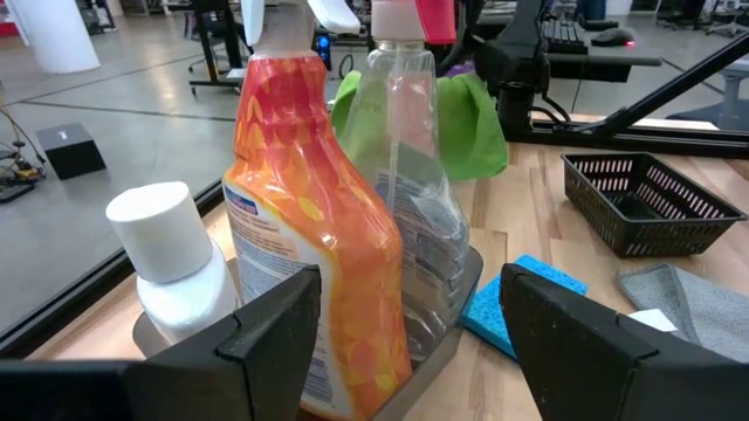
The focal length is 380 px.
If someone slid the pink-trigger spray bottle at (389, 139) over to the orange-and-white spray bottle at (310, 218), would it travel up or down in the frame? down
Quick check: is the end effector to the right of the orange-and-white spray bottle at (310, 218)? True or false? True.
To reach the white bottle at (189, 297), which vertical direction in the picture must the orange-and-white spray bottle at (310, 218) travel? down
Which is it for the pink-trigger spray bottle at (389, 139) to reach the white bottle at (189, 297): farther from the camera, or closer to it? closer
To place the white bottle at (189, 297) at the orange-and-white spray bottle at (310, 218), which direction across the image would it travel, left or right? right
With the white bottle at (189, 297) as the reference, is the pink-trigger spray bottle at (389, 139) to its left or right in the image? right
